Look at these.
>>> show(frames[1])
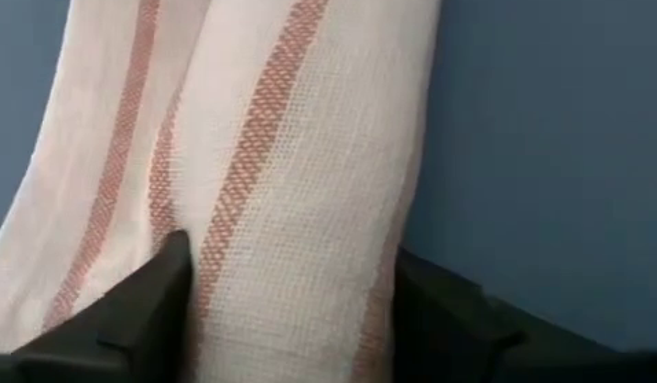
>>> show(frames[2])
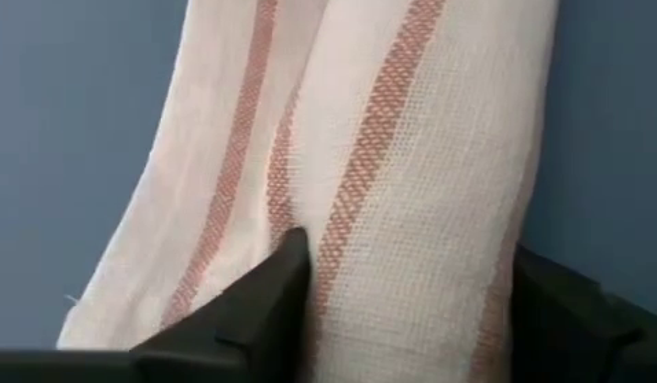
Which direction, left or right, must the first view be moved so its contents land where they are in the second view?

Right

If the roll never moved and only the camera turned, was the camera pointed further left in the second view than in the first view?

Yes

